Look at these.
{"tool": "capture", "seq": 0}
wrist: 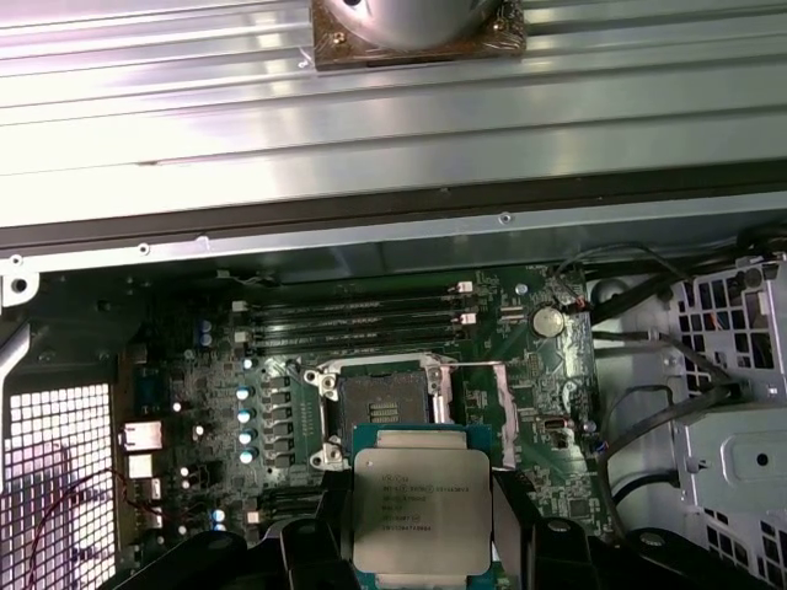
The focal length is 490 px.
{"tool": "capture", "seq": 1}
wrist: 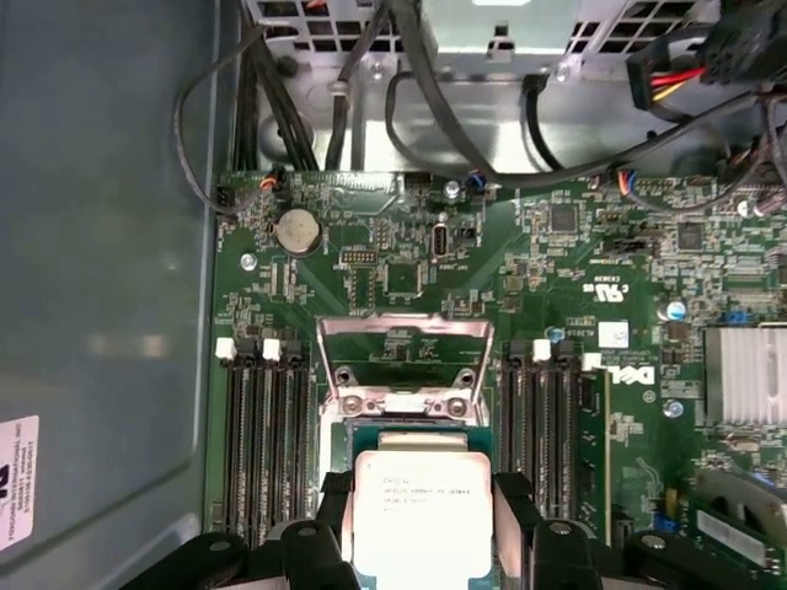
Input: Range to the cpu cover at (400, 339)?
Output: approx. 22.3cm
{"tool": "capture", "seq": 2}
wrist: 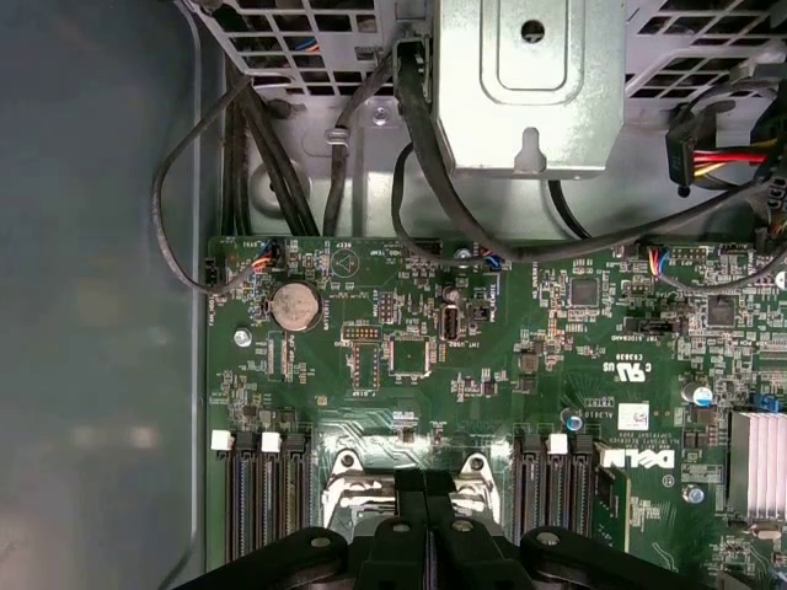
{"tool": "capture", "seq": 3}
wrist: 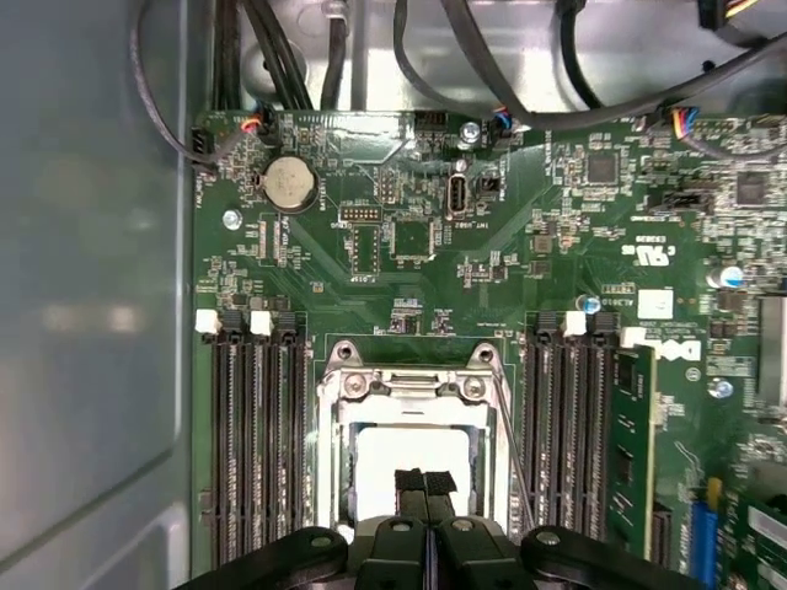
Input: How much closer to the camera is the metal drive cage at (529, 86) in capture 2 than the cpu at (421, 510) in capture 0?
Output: 2.1cm
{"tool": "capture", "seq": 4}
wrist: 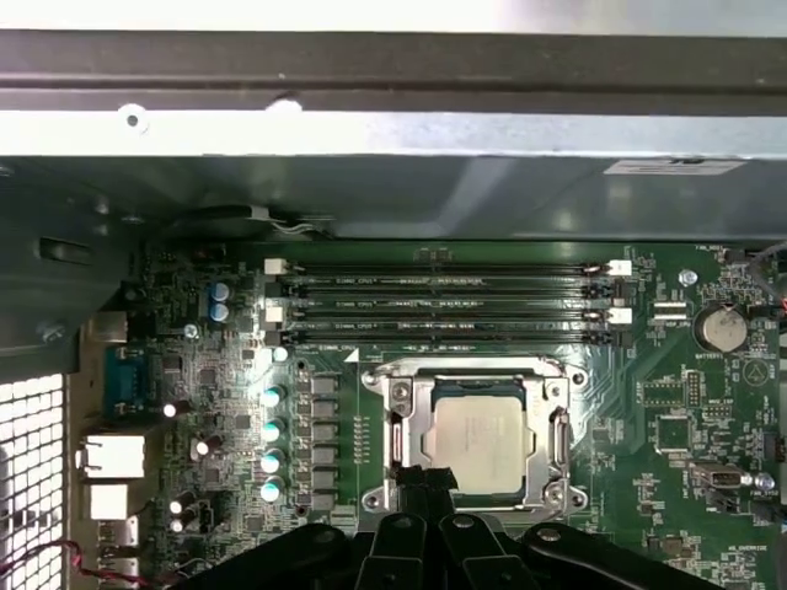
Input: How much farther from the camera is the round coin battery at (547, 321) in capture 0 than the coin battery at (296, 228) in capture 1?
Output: 9.8cm
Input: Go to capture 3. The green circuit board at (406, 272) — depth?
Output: approx. 19.4cm
